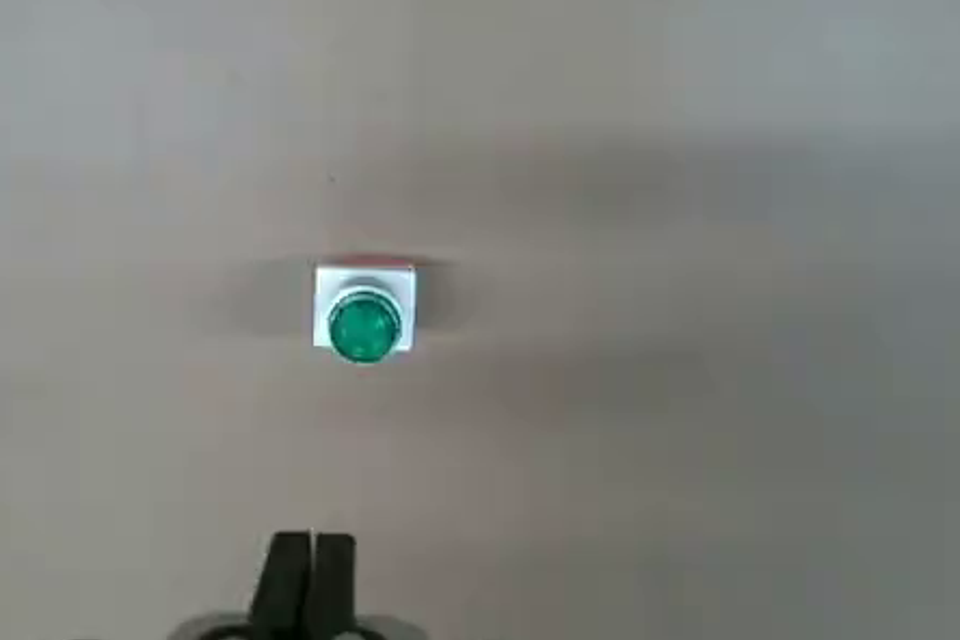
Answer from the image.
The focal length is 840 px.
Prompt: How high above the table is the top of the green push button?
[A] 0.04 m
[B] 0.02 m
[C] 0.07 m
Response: [C]

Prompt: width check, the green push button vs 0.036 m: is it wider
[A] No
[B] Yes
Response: [A]

